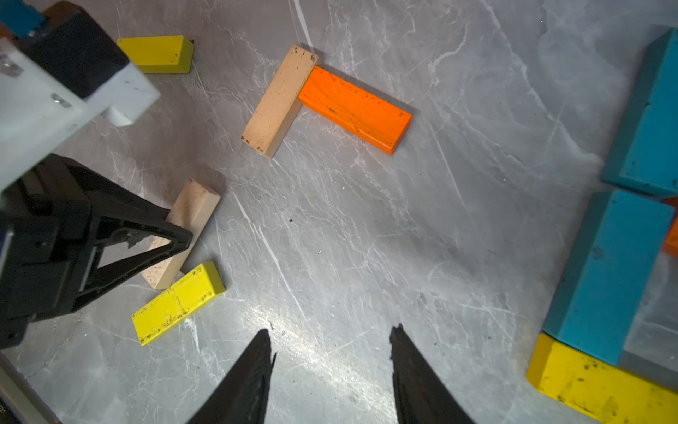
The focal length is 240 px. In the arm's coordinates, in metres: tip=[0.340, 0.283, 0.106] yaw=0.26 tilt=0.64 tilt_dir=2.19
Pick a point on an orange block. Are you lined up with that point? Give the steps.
Orange block: pixel (354, 110)
Where the gripper would land, going straight down: (363, 293)
Offset right in the picture ~ -0.003 m
Offset up in the picture ~ 0.132 m
Picture right, in the arm's axes = (cos(yaw), sin(yaw)) = (cos(0.26), sin(0.26)) = (0.966, 0.257)
Picture up, in the arm's axes = (-sin(yaw), cos(yaw)) = (-0.257, 0.966)
Move = offset right * picture right + offset up * picture up = -0.003 * (0.966, 0.257) + 0.132 * (-0.257, 0.966) = (-0.037, 0.127) m
Target = tip + move = (0.340, 0.283) + (-0.037, 0.127) = (0.303, 0.410) m
Length of the move = sqrt((-0.037)**2 + 0.127**2) = 0.132 m
Lined up (within 0.02 m)? 0.132 >= 0.02, so no
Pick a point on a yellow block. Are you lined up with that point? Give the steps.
Yellow block: pixel (601, 389)
Where the gripper would land, going straight down: (363, 293)
Offset right in the picture ~ 0.135 m
Offset up in the picture ~ -0.038 m
Picture right, in the arm's axes = (cos(yaw), sin(yaw)) = (cos(0.26), sin(0.26)) = (0.966, 0.257)
Picture up, in the arm's axes = (-sin(yaw), cos(yaw)) = (-0.257, 0.966)
Move = offset right * picture right + offset up * picture up = 0.135 * (0.966, 0.257) + (-0.038) * (-0.257, 0.966) = (0.140, -0.002) m
Target = tip + move = (0.340, 0.283) + (0.140, -0.002) = (0.480, 0.281) m
Length of the move = sqrt(0.140**2 + (-0.002)**2) = 0.140 m
Lined up (within 0.02 m)? 0.140 >= 0.02, so no
